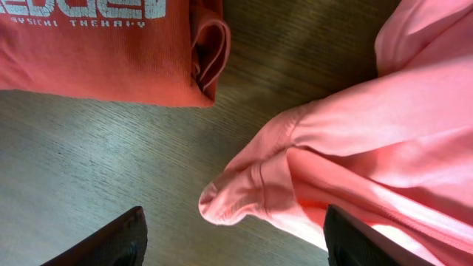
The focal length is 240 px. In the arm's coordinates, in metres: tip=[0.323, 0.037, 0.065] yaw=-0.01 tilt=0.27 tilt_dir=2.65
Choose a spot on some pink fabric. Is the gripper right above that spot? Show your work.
Pink fabric: at (366, 151)
Spot straight below the gripper: (258, 157)
Error right in the image ≈ 0.062 m
Error up in the image ≈ 0.011 m
Image right, in the arm's axes = (cos(yaw), sin(yaw)) = (cos(-0.01), sin(-0.01)) = (1.000, -0.010)
Image up, in the arm's axes = (-sin(yaw), cos(yaw)) = (0.010, 1.000)
Move = error right × image right + error up × image up = 0.062 × (1.000, -0.010) + 0.011 × (0.010, 1.000) = (0.062, 0.010) m
New position = tip + move = (0.323, 0.037) + (0.062, 0.010) = (0.385, 0.047) m
Distance to move = √(0.062² + 0.010²) = 0.063 m
Lined up (within 0.02 m)? 0.063 ≥ 0.02, so no
